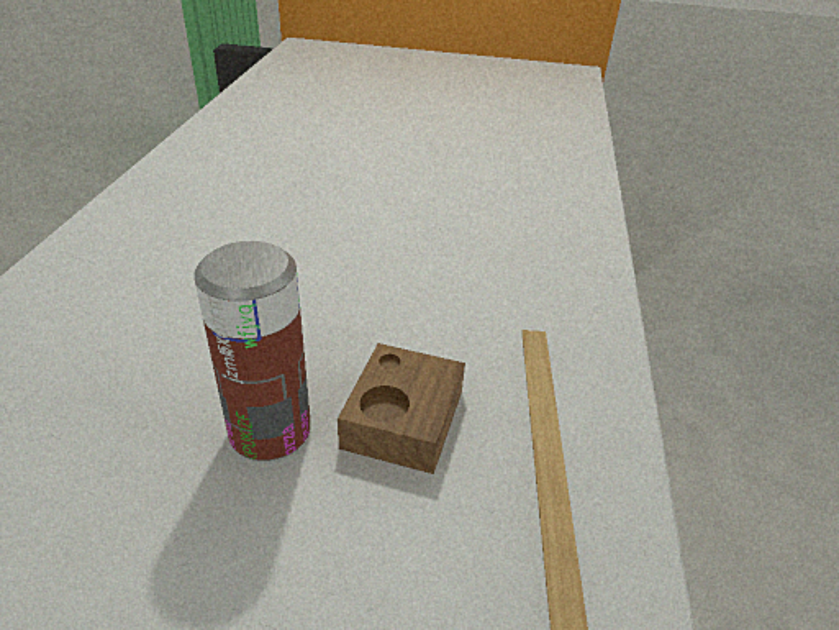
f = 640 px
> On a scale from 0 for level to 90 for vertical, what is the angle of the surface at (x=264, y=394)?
90°.
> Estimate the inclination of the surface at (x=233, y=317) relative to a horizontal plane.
90°.
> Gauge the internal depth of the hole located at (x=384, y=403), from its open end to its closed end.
0.010 m.
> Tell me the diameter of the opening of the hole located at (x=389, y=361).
0.015 m.
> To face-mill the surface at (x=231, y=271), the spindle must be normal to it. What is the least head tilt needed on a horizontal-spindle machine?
90°.
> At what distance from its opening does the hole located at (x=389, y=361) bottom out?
0.005 m.
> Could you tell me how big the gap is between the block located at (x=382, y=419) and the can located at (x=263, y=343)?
0.021 m.
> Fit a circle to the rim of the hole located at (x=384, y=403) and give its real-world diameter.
0.032 m.
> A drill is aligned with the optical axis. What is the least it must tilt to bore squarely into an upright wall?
38°.
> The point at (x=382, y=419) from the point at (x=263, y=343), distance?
0.105 m.
